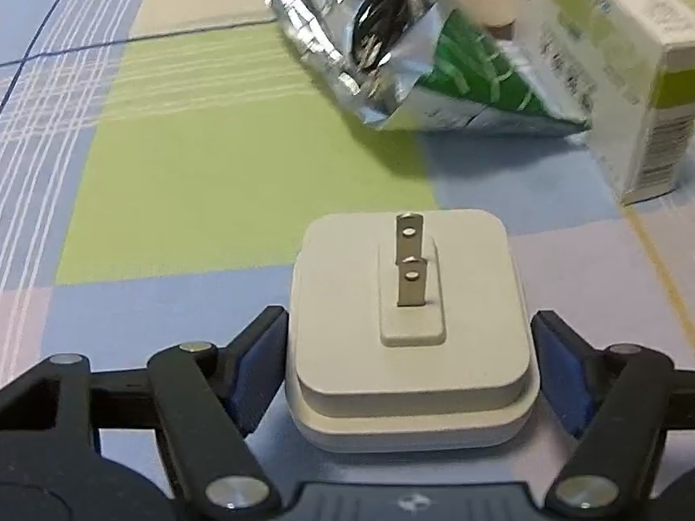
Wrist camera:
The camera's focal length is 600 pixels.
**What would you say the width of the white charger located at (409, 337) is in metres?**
0.055 m

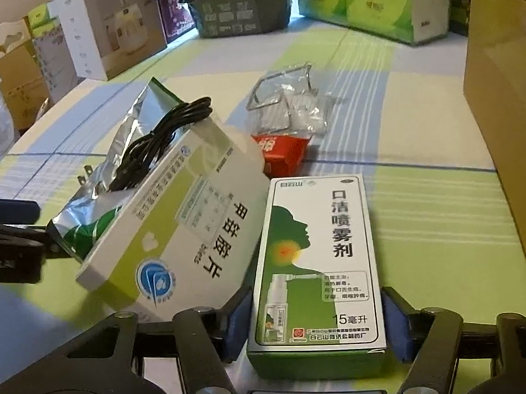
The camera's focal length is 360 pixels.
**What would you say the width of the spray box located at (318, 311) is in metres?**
0.049 m

